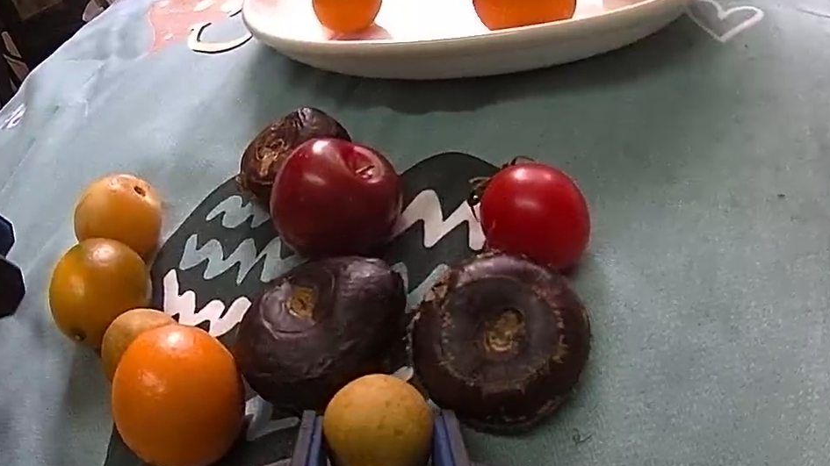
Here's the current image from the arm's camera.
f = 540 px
How wide should I open the fingers to get around the cherry tomato located at (x=533, y=215)?
Options: 3.1 centimetres | 4.5 centimetres | 6.6 centimetres | 9.7 centimetres
Answer: 3.1 centimetres
Depth of the cherry tomato located at (x=533, y=215) from the viewer?
Options: 29.3 centimetres | 13.4 centimetres
Answer: 13.4 centimetres
